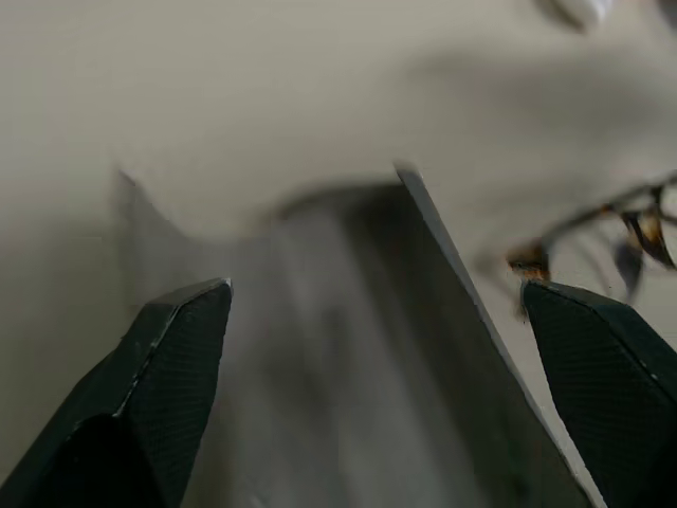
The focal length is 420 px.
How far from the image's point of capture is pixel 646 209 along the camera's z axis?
0.214 metres

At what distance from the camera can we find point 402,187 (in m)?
0.184

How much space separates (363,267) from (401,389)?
4.7 cm

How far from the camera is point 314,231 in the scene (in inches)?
6.47

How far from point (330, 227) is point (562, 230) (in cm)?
11.2

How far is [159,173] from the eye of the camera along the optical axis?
16.3cm

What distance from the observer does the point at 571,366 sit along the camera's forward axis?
8.1 centimetres

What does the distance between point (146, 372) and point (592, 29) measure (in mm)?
366

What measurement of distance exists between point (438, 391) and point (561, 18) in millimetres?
292

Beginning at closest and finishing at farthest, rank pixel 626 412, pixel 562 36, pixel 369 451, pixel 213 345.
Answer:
1. pixel 626 412
2. pixel 213 345
3. pixel 369 451
4. pixel 562 36

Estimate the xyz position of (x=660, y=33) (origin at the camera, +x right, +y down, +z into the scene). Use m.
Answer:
(0.242, -0.168, 0.314)

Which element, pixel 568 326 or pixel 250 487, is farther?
pixel 250 487

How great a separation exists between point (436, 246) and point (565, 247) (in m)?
0.066

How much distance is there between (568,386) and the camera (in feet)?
0.270

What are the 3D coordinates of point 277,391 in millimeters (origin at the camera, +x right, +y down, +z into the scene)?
(-20, 43, 133)

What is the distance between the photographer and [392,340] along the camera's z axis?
151 millimetres

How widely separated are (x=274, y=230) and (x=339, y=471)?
87mm

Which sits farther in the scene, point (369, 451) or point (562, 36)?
point (562, 36)

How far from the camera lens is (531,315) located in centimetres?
9.9

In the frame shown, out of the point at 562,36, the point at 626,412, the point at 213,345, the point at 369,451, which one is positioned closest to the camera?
the point at 626,412

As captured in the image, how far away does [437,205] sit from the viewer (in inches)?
7.24

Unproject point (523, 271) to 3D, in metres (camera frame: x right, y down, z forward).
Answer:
(0.079, 0.007, 0.179)

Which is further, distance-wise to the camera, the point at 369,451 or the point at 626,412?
the point at 369,451
